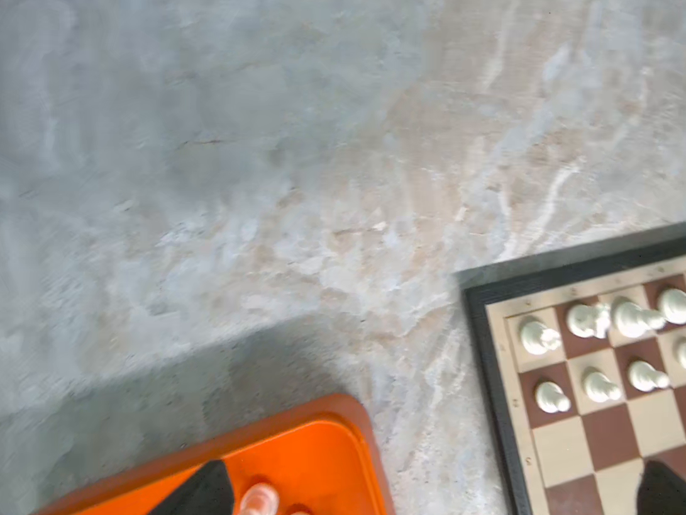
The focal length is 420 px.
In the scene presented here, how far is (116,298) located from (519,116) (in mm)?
279

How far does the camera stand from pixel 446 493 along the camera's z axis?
0.254 m

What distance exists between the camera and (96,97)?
1.011 ft

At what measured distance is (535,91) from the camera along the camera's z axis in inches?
10.96

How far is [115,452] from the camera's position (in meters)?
0.278

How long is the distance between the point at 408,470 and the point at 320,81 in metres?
0.240

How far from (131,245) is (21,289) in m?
0.063

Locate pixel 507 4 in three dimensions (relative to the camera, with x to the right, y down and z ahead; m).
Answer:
(0.122, -0.175, 0.289)

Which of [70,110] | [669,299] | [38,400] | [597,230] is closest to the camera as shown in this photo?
[669,299]

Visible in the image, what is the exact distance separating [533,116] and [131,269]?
276 millimetres

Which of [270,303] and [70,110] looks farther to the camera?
[70,110]

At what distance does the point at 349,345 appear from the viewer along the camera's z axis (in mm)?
271

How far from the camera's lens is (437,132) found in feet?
0.925

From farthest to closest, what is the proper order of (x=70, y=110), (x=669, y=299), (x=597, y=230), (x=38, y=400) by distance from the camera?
(x=70, y=110)
(x=38, y=400)
(x=597, y=230)
(x=669, y=299)

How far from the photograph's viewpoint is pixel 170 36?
309 mm

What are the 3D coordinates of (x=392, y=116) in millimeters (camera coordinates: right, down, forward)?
(35, -90, 287)

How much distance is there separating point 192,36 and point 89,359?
0.199m

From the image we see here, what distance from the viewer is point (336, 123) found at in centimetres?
29.0

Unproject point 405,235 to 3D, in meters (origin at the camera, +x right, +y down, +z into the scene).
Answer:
(0.043, -0.014, 0.276)

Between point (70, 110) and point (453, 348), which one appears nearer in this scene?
point (453, 348)

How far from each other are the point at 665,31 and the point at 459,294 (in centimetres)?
25.0

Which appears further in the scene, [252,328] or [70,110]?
[70,110]

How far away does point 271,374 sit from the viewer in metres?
0.274
